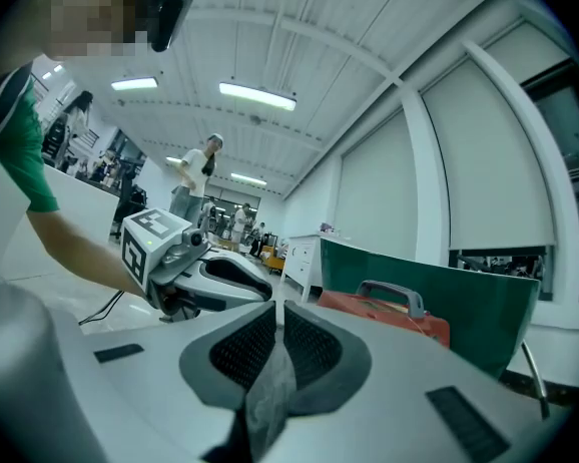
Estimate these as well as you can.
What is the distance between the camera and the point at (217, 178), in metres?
The depth is 5.038 m.
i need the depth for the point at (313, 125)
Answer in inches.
100.4 in or so.
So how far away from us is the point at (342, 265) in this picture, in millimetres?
Depth: 752 mm.
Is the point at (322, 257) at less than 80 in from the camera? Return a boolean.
True
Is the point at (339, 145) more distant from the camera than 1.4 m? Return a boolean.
True
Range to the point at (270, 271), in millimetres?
Depth: 3071 mm.
